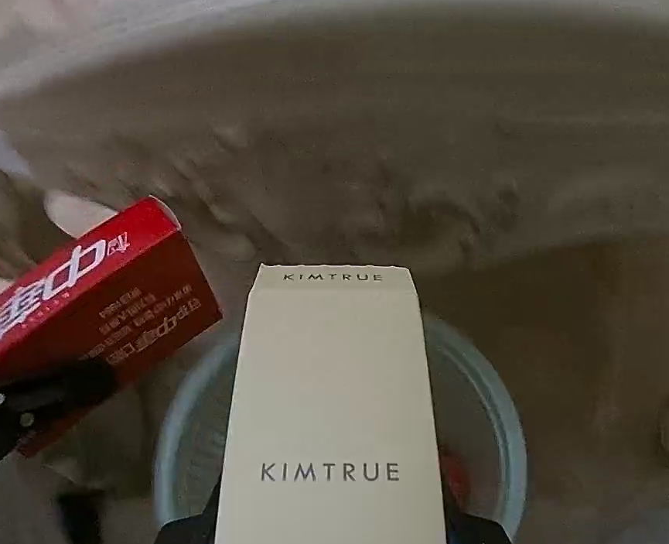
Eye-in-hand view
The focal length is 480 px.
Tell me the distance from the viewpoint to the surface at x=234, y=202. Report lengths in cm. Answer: 21.2
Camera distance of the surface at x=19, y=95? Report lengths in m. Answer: 0.156
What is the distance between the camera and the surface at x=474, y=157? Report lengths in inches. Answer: 5.9
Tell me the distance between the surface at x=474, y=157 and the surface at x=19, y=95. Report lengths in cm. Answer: 17.8
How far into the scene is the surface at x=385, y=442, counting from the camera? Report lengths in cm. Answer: 9.1
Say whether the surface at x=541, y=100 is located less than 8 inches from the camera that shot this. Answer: yep
